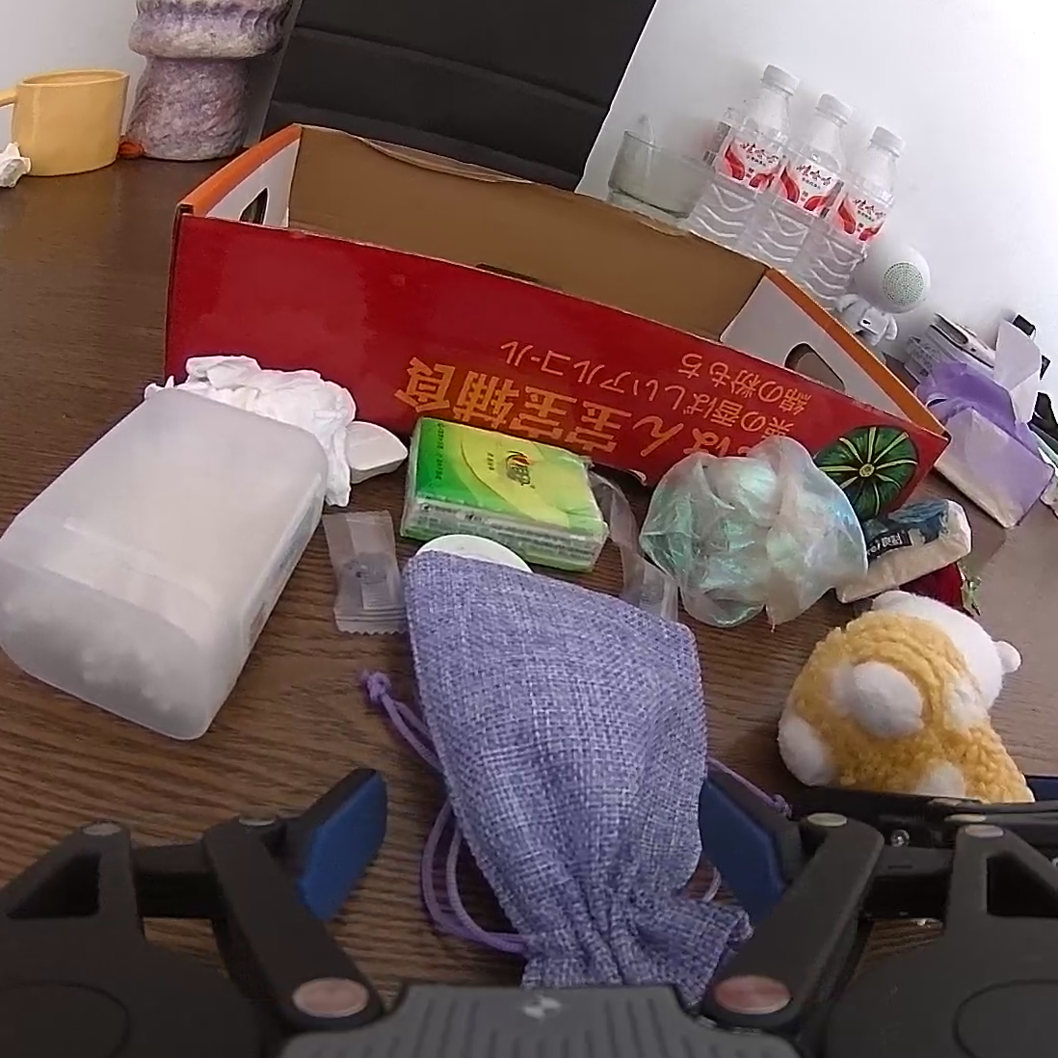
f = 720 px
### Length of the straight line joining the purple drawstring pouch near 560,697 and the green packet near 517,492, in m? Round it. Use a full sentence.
The real-world distance between the purple drawstring pouch near 560,697 and the green packet near 517,492 is approximately 0.09 m.

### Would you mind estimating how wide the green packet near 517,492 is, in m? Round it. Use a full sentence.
For the green packet near 517,492, the width is 0.07 m.

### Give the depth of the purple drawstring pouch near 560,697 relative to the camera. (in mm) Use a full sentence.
From the lens, the purple drawstring pouch near 560,697 is about 163 mm away.

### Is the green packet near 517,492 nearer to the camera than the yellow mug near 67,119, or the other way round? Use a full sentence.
Out of the yellow mug near 67,119 and the green packet near 517,492, closest to the camera is the green packet.

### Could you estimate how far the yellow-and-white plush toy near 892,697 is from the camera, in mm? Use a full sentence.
The distance between the lens and the yellow-and-white plush toy near 892,697 is 188 mm.

